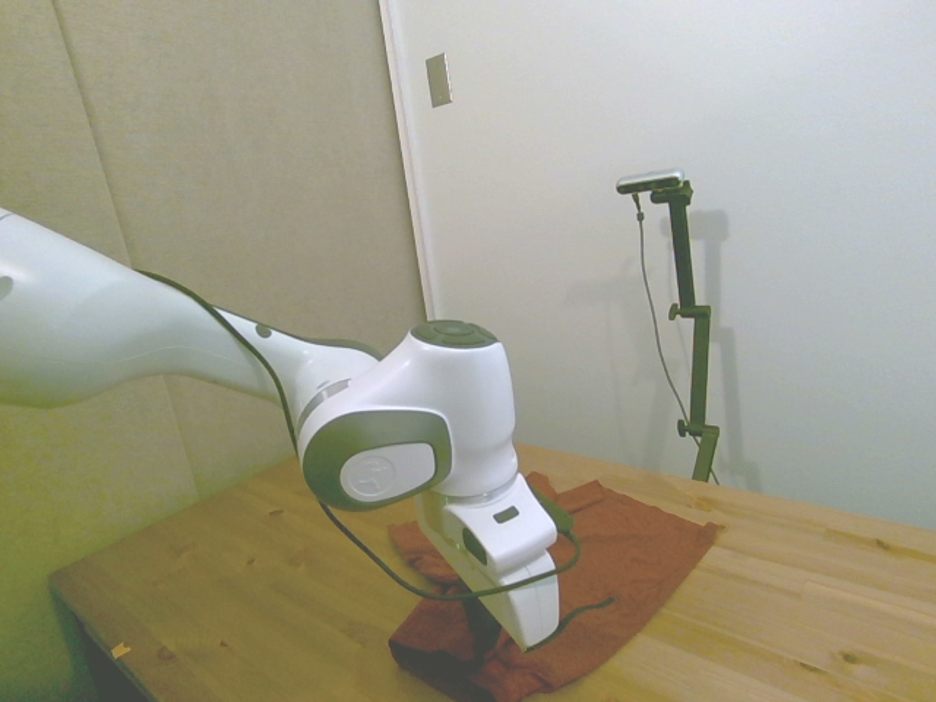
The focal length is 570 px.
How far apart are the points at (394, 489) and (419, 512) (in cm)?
19.0
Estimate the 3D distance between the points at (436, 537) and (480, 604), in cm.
7.6
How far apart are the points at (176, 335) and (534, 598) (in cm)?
33.9
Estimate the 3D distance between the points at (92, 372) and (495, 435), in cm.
27.5
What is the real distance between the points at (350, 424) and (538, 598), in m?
0.206
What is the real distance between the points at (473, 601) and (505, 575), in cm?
12.7
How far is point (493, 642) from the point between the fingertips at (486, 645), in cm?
1.3
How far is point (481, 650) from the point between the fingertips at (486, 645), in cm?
1.6
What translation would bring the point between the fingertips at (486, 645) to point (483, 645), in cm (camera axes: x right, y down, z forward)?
-0.3, -0.9, -1.7
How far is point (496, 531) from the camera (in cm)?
45.0
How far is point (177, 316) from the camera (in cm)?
41.7
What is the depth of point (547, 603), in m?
0.457
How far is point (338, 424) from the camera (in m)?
0.405
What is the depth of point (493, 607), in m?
0.491
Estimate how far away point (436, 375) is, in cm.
42.5
